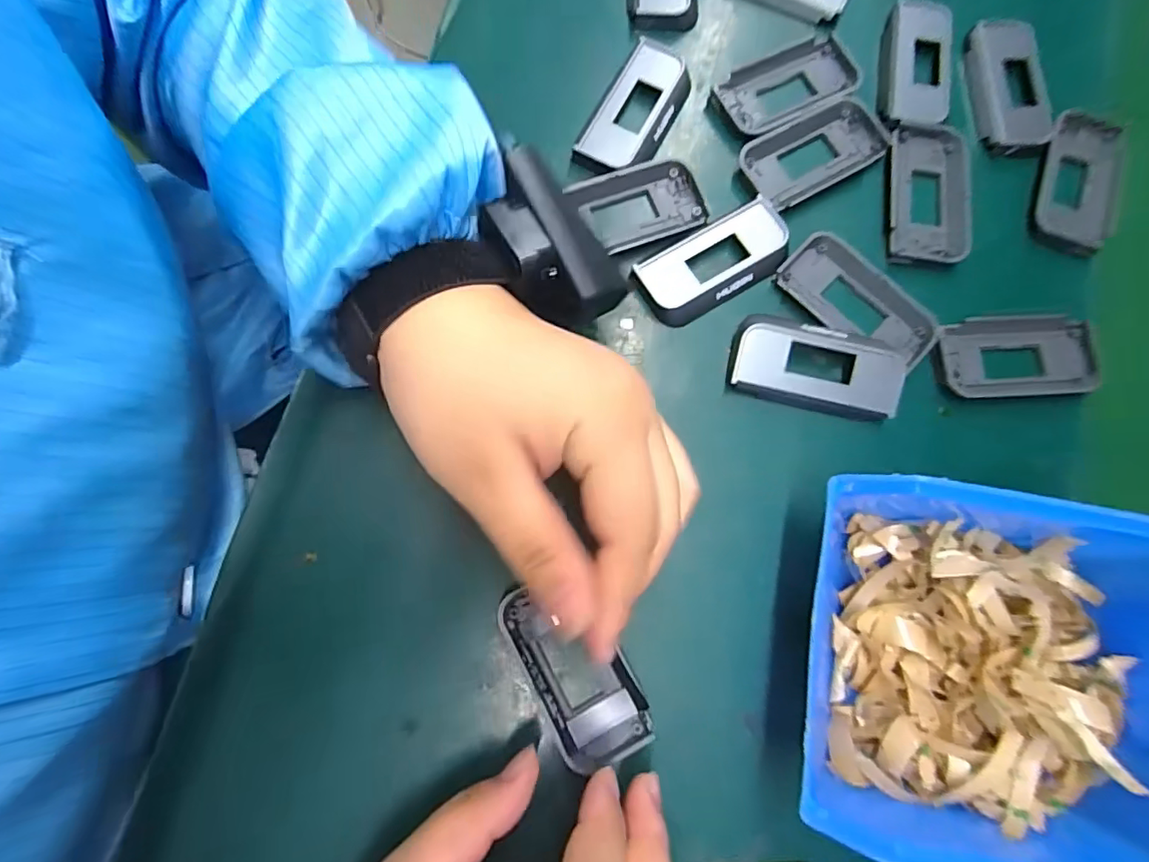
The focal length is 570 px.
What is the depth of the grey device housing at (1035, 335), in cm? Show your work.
Endpoints: (938, 360), (1095, 352)
Physical size: about 7.3 cm
Size in the image = sqrt((1095 - 938)^2 + (360 - 352)^2) = 157 px
Distance = focal length * physical size / size in the image = 570 * 7.3 / 157 = 26.5 cm
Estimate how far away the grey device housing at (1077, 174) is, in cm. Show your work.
Endpoints: (1093, 116), (1066, 248)
Physical size: about 6.9 cm
Size in the image = sqrt((1093 - 1066)^2 + (248 - 116)^2) = 135 px
Distance = focal length * physical size / size in the image = 570 * 6.9 / 135 = 29.1 cm
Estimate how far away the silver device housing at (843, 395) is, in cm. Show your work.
Endpoints: (731, 350), (903, 387)
Physical size: about 7.9 cm
Size in the image = sqrt((903 - 731)^2 + (387 - 350)^2) = 176 px
Distance = focal length * physical size / size in the image = 570 * 7.9 / 176 = 25.6 cm
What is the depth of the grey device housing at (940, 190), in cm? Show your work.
Endpoints: (933, 126), (933, 264)
Physical size: about 6.8 cm
Size in the image = 264 - 126 = 138 px
Distance = focal length * physical size / size in the image = 570 * 6.8 / 138 = 28.1 cm
